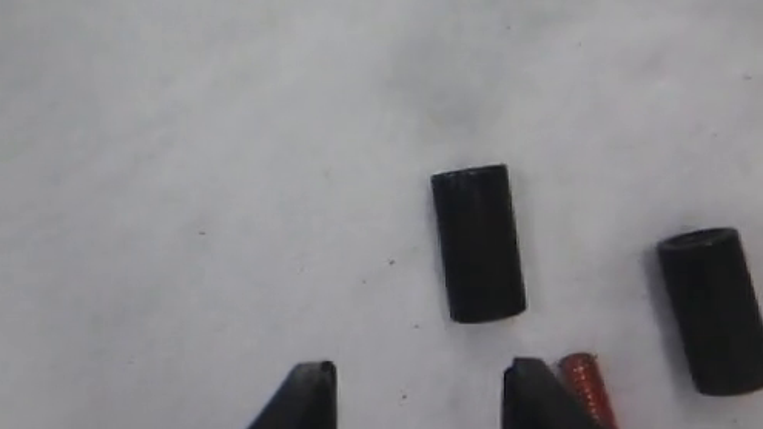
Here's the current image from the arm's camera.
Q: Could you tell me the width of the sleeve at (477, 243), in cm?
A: 1.8 cm
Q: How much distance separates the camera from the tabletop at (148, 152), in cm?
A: 18.6 cm
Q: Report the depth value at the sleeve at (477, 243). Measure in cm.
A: 17.3 cm
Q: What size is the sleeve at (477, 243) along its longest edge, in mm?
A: 36 mm
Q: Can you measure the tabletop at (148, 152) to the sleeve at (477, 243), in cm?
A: 8.4 cm
